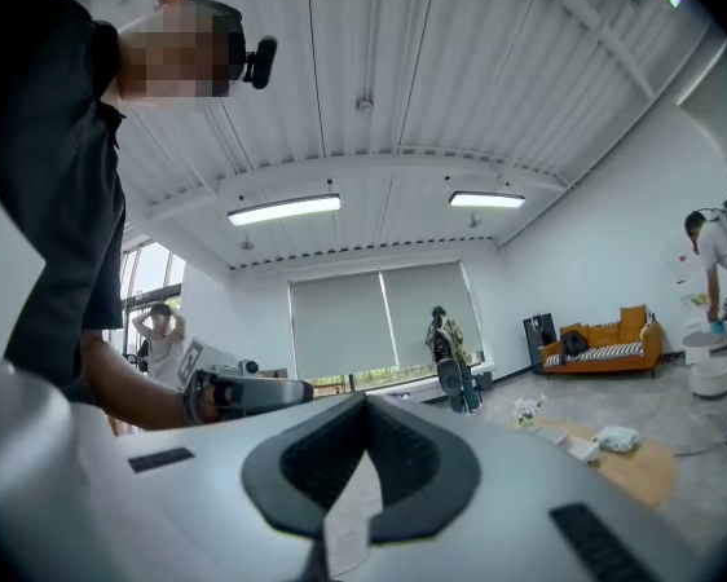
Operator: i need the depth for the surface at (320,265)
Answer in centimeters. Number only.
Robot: 346.3
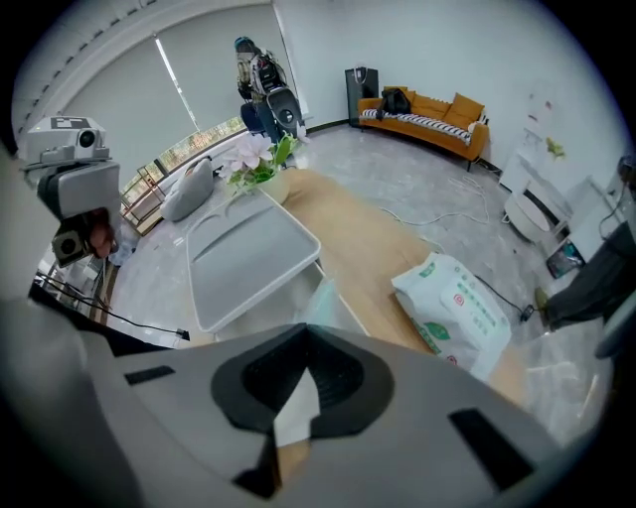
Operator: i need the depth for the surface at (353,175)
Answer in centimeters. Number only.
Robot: 127.2
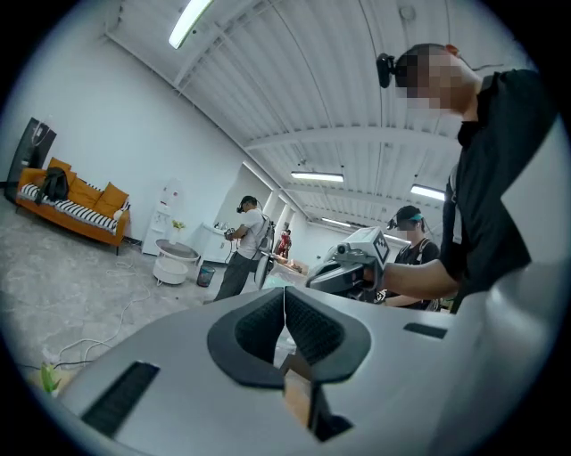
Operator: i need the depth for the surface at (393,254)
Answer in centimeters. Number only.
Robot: 422.5
